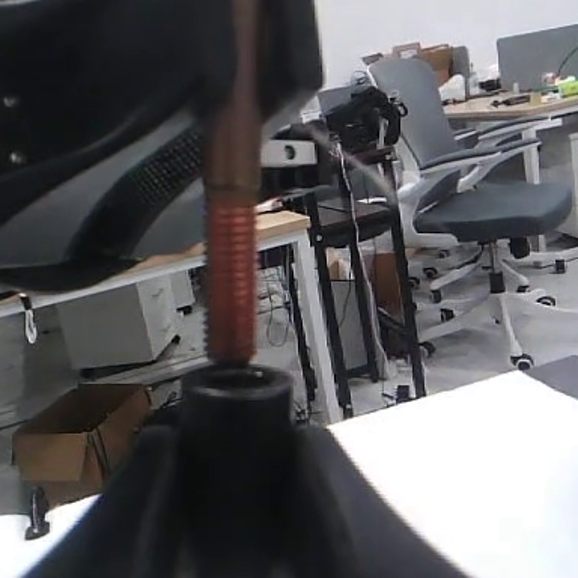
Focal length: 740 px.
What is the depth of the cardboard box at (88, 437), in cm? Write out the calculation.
Actual span ≈ 42.6 cm
Edge pixels: (29, 481), (148, 394)
Span in the image = √((148 − 29)² + (481 − 394)²) = 147 px
Distance = focal length × actual span / span in the image = 740 × 42.6 / 147 = 214.4 cm
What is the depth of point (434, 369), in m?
2.592
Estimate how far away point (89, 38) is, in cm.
12.6
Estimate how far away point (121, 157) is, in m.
0.122
